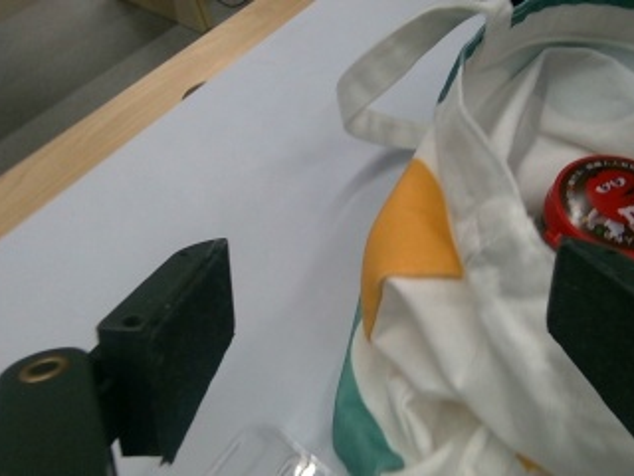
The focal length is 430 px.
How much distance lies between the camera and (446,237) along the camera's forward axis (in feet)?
0.675

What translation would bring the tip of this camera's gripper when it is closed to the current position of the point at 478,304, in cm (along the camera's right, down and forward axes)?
(4.7, 1.9, 5.5)

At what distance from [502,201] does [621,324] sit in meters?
0.093

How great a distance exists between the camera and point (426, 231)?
0.207 m

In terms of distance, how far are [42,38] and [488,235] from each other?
6.543ft

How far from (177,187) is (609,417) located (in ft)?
1.032

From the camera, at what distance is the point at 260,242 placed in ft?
1.016

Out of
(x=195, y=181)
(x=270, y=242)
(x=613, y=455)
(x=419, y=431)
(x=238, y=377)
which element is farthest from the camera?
(x=195, y=181)

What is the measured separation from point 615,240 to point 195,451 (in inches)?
9.56

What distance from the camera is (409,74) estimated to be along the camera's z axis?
391 mm

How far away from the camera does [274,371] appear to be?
0.258 meters

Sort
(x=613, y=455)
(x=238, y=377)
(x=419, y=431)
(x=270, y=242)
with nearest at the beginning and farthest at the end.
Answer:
(x=613, y=455) < (x=419, y=431) < (x=238, y=377) < (x=270, y=242)

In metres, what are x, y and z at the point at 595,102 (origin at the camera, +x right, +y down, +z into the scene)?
(0.180, -0.088, 0.265)

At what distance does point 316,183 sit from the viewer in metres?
0.334

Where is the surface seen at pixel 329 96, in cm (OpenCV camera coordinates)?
(1.2, -12.8, 38.8)

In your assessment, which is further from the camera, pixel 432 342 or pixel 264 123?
pixel 264 123

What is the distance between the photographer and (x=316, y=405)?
24.3cm

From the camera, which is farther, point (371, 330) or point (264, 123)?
point (264, 123)

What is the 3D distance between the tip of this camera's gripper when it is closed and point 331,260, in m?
0.182

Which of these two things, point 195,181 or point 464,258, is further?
point 195,181

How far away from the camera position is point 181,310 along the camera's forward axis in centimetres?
7.4

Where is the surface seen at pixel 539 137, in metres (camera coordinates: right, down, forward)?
(0.156, -0.070, 0.289)

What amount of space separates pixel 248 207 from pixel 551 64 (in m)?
0.227

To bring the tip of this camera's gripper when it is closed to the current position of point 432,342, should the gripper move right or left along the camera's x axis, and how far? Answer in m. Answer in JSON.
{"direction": "right", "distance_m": 0.033}

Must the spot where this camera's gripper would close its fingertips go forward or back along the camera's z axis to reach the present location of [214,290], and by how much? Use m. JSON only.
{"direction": "back", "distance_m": 0.024}

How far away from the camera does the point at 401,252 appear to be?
0.200 metres

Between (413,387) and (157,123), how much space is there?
0.322 meters
